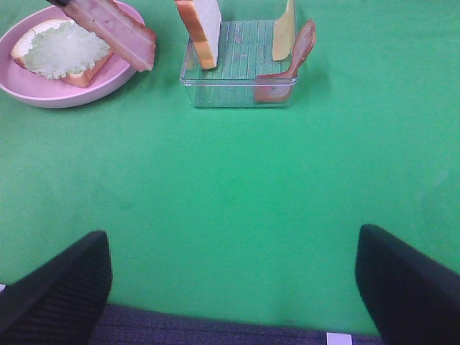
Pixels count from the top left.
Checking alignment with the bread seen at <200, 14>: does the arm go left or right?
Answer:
That's left.
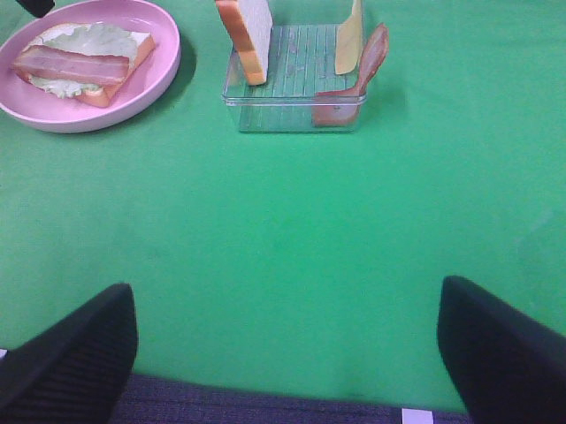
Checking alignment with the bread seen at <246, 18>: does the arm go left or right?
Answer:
That's left.
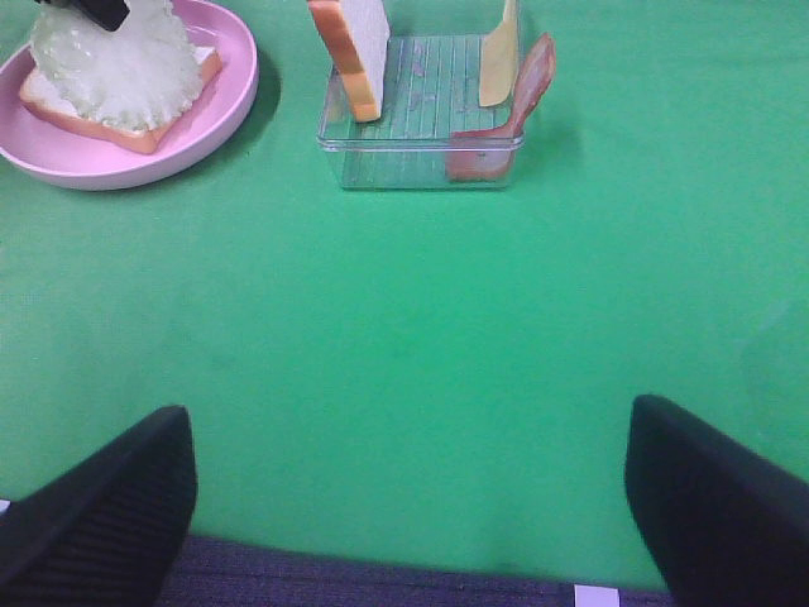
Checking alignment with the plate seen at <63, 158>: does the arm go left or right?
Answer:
That's left.
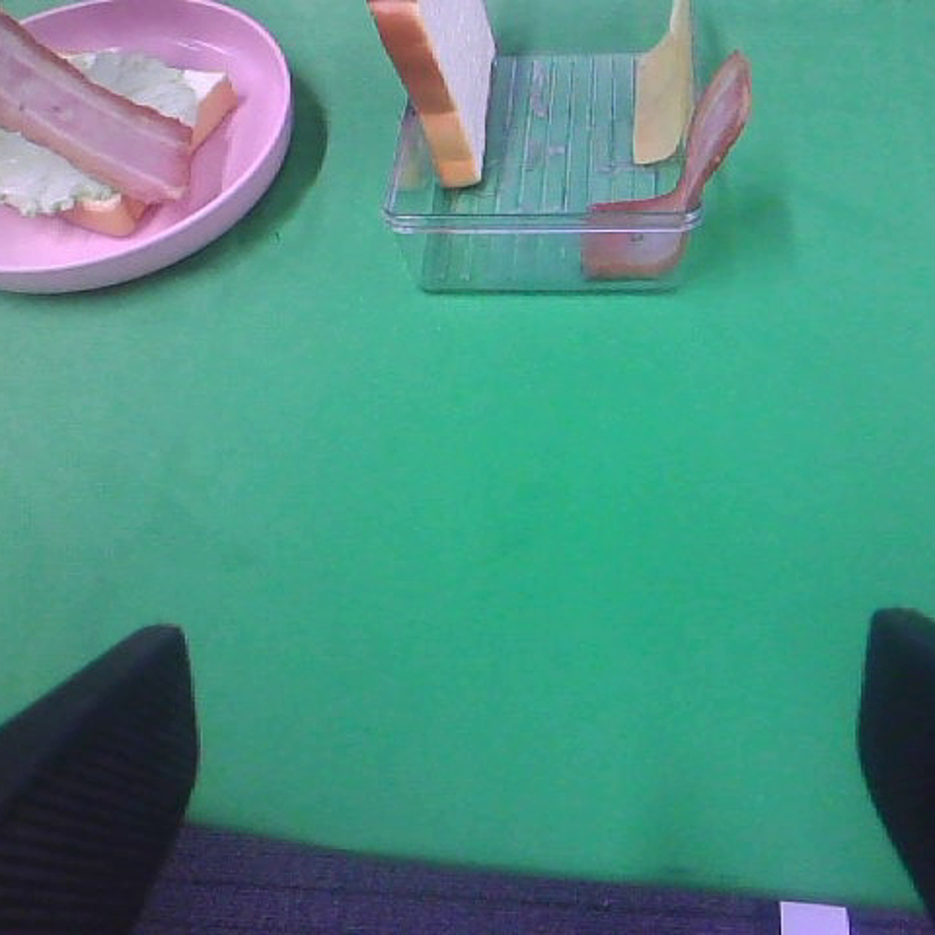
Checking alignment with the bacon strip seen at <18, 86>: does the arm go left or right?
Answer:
That's left.
